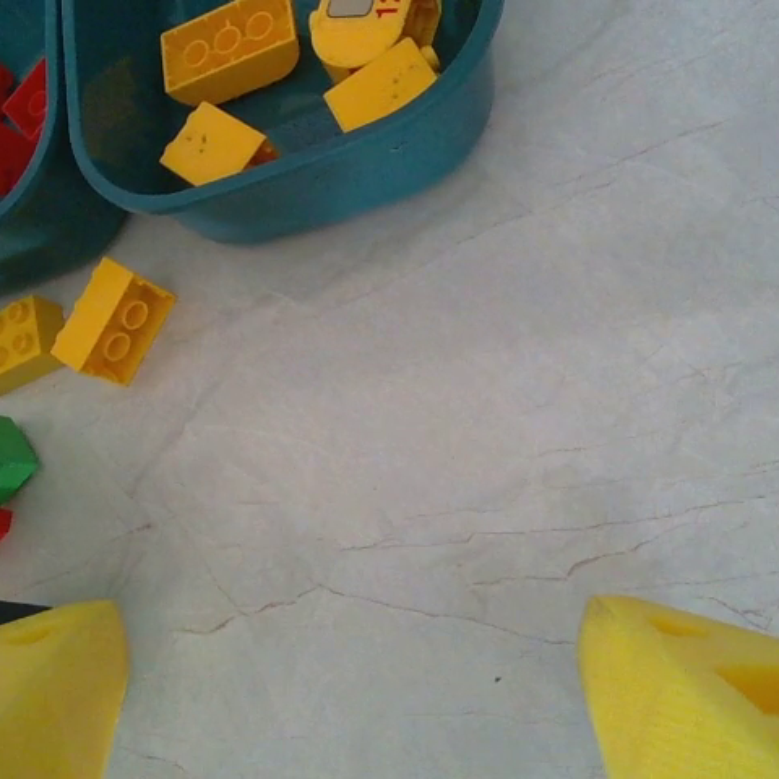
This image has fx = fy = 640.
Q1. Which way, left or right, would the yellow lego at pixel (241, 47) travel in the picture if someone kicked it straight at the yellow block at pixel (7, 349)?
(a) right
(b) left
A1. b

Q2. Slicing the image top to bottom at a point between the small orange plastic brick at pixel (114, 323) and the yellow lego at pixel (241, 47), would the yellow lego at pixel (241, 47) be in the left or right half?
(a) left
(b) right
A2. b

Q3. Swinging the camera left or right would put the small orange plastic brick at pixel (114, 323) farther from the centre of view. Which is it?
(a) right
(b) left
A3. a

